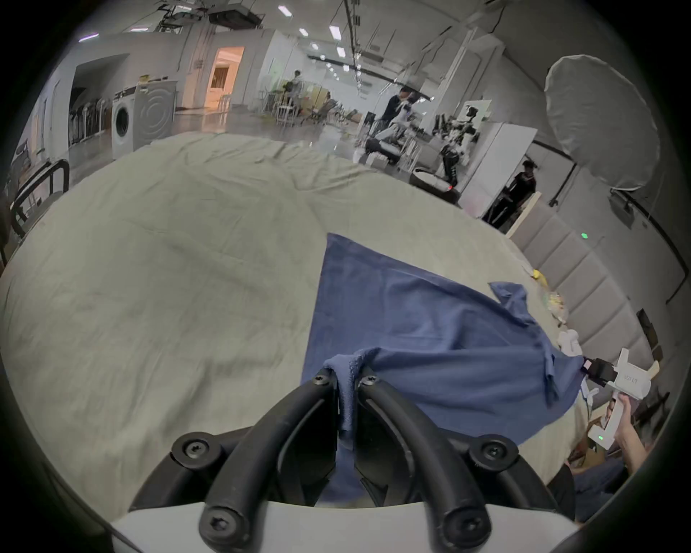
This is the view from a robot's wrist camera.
Input: What's the straight distance from the spot at 358,112 over to the spot at 387,170?
A: 734 cm
B: 382 cm
C: 1409 cm
D: 2707 cm
Output: B
Input: Am I right that the spot at 334,148 is closer to the camera than the spot at 410,221, or not?
A: Yes
B: No
Output: B
Input: Tell me the distance from the viewpoint to the spot at 215,411.
A: 2 cm
B: 3 cm
C: 13 cm
D: 7 cm
Output: C
Input: Which is the closer of the two, the spot at 389,369 or the spot at 387,170?
A: the spot at 387,170
B: the spot at 389,369
Output: B
Input: Determine whether the spot at 358,112 is positioned farther from the camera than the spot at 301,367.
A: No
B: Yes
Output: B
